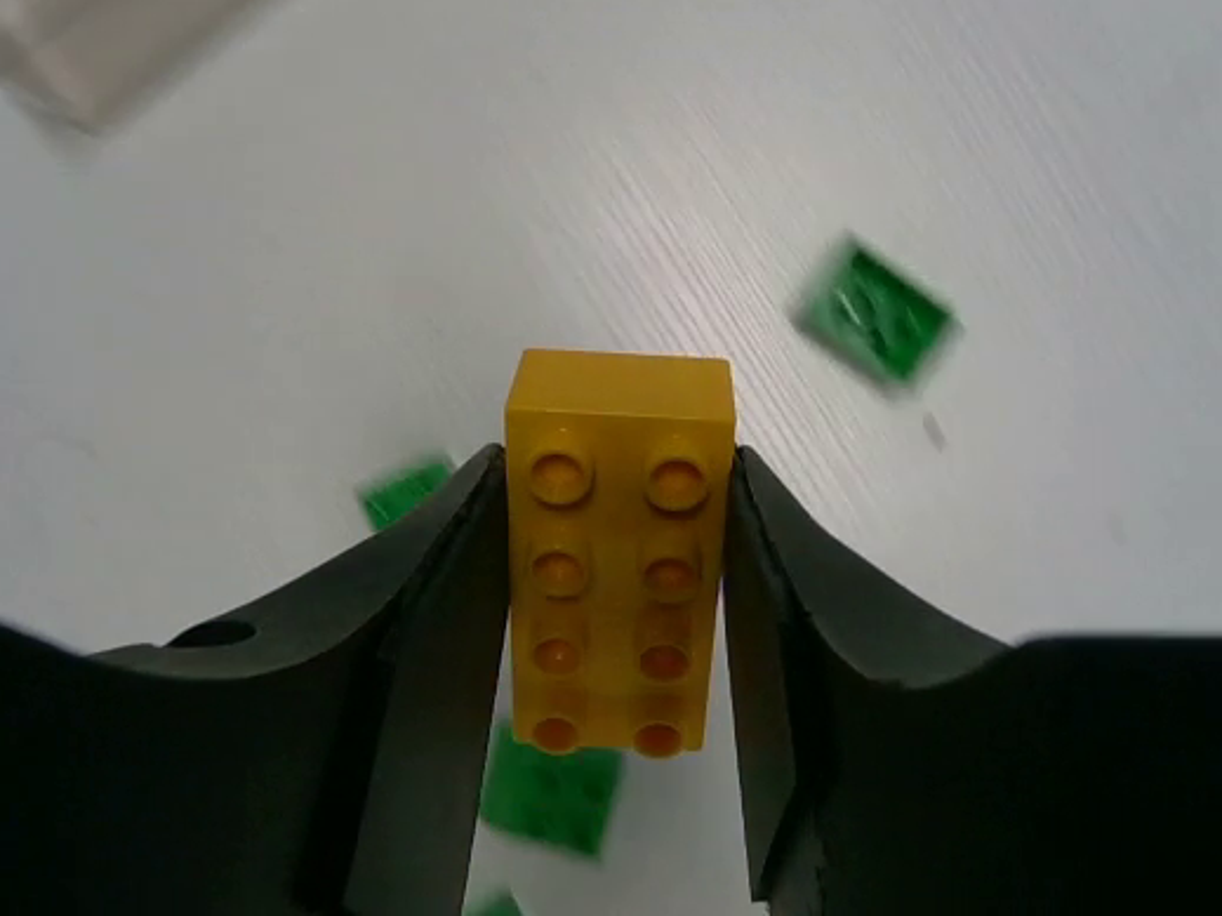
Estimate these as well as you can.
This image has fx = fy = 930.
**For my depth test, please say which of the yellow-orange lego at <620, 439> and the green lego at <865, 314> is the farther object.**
The green lego.

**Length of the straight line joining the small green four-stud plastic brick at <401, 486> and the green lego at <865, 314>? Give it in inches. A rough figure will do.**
7 in.

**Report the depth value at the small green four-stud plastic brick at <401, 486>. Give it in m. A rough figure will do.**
0.34 m.

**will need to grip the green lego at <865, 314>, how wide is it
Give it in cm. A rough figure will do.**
5 cm.

